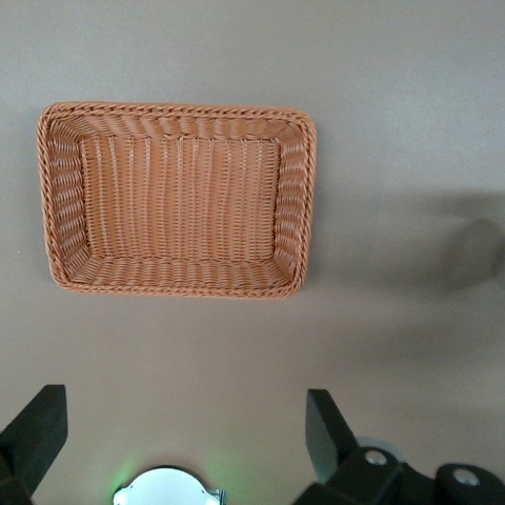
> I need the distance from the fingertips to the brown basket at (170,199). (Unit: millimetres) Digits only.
443
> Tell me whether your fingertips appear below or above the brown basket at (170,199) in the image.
below
